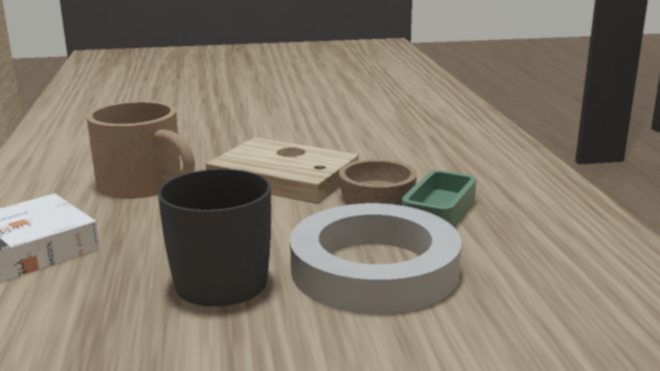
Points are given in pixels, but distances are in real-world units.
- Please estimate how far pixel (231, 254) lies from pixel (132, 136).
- About 202 millimetres.
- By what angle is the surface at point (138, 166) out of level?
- About 89 deg.
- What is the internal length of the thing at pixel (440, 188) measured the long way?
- About 67 millimetres.
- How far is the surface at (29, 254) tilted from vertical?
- About 0 deg.
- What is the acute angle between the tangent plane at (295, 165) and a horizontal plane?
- About 0 deg.
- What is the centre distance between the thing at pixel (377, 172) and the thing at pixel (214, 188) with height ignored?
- About 181 millimetres.
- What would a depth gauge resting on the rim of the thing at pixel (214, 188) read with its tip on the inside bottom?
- About 61 millimetres.
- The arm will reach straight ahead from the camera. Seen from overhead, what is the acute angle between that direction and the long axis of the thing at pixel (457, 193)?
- About 27 deg.
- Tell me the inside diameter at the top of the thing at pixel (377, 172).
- About 55 millimetres.
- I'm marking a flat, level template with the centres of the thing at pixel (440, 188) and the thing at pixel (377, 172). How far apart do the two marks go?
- About 56 millimetres.
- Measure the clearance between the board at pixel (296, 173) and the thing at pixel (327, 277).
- About 61 millimetres.
